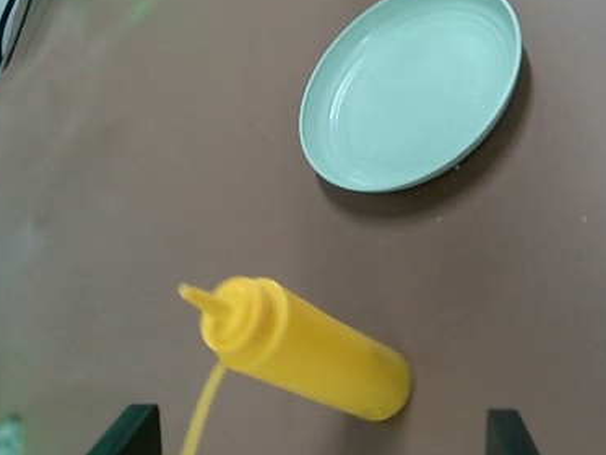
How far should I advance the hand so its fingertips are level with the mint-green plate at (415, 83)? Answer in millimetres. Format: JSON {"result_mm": 366}
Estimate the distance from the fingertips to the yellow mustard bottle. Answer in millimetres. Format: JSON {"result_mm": 141}
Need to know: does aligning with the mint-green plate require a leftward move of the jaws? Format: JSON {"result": false}
